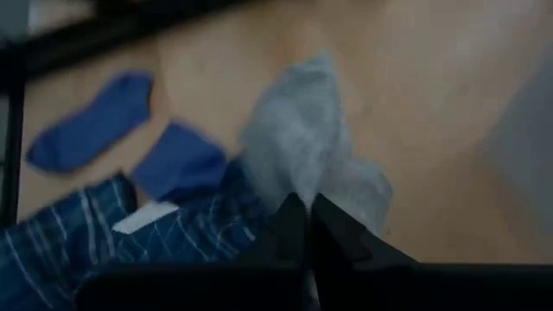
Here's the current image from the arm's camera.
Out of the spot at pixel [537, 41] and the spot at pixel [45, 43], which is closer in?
the spot at pixel [537, 41]
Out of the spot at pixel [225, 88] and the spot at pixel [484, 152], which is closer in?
the spot at pixel [484, 152]
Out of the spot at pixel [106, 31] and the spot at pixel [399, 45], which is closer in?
the spot at pixel [399, 45]
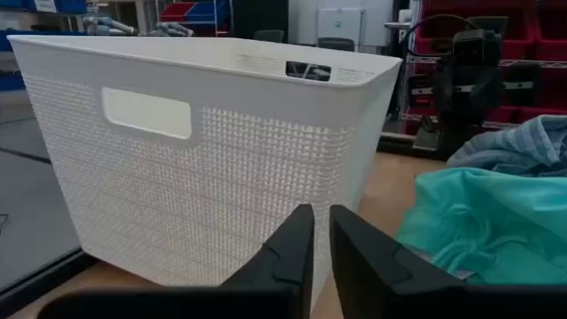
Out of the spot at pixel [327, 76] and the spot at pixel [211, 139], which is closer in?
the spot at pixel [211, 139]
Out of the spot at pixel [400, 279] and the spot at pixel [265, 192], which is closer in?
the spot at pixel [400, 279]
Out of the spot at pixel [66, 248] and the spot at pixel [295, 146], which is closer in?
the spot at pixel [295, 146]
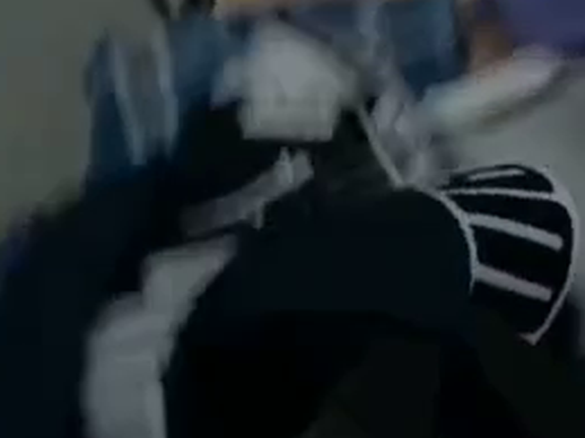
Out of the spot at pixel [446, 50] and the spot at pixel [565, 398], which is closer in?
the spot at pixel [565, 398]
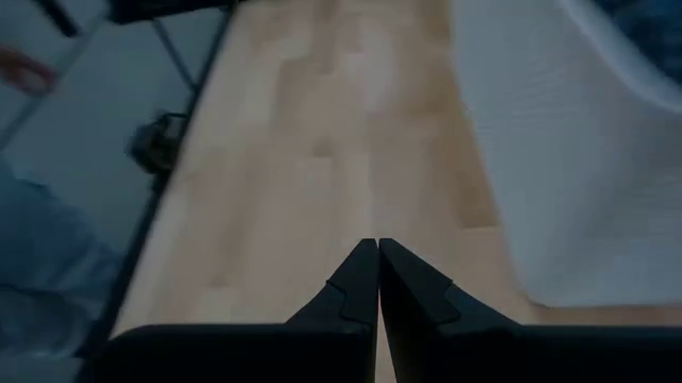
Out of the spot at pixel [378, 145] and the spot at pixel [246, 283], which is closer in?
the spot at pixel [246, 283]
